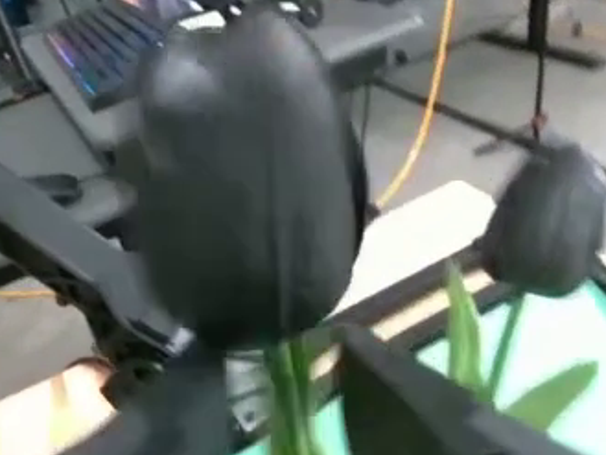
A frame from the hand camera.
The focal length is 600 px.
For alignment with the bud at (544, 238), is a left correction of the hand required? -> No.
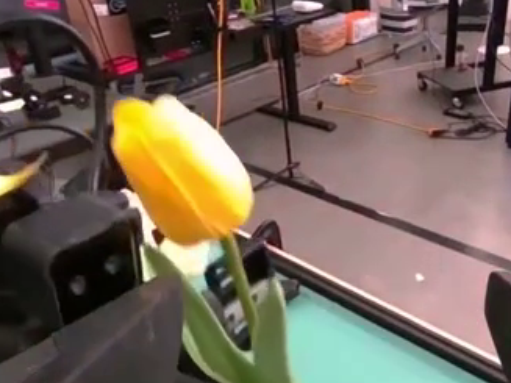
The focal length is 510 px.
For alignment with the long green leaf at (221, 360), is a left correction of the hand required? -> Yes.
